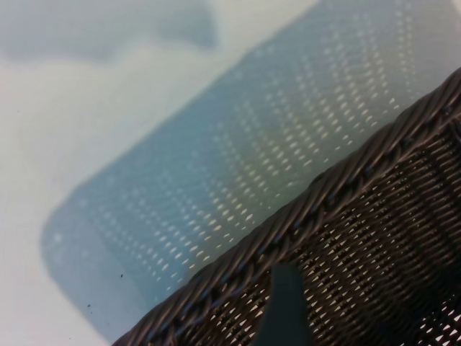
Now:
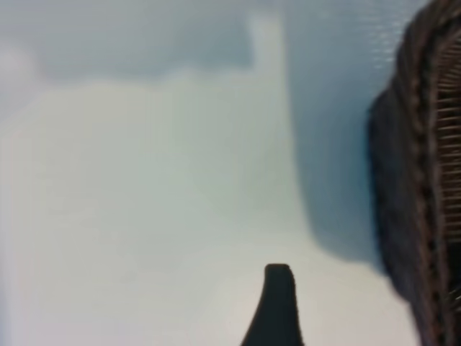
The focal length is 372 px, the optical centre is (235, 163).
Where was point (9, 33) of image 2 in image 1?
[37, 54]
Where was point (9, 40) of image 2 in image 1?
[38, 60]
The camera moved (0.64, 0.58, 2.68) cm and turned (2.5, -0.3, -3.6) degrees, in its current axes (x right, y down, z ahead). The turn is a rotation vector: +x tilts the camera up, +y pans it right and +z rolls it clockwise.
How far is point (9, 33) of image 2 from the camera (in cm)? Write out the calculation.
Same point in image 1: (37, 54)
Lens distortion: small
Corrected for the turn = (37, 54) rotated by (-2.5, 0.3, 3.6) degrees = (49, 60)
Shift in x = 49 - 9 = 40 px
Pixels from centre = 49 - 235 = -186 px
Depth = (focal length · move right - pixels from centre · move ahead) / shift = (372 · 0.64 - (-186) · 2.68) / 40 = (238.08 - (-498.48)) / 40 = 736.56 / 40 = 18.4 cm
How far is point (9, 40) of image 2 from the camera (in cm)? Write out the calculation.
Same point in image 1: (38, 60)
Lens distortion: small
Corrected for the turn = (38, 60) rotated by (-2.5, 0.3, 3.6) degrees = (49, 66)
Shift in x = 49 - 9 = 40 px
Pixels from centre = 49 - 235 = -186 px
Depth = (focal length · move right - pixels from centre · move ahead) / shift = (372 · 0.64 - (-186) · 2.68) / 40 = (238.08 - (-498.48)) / 40 = 736.56 / 40 = 18.4 cm
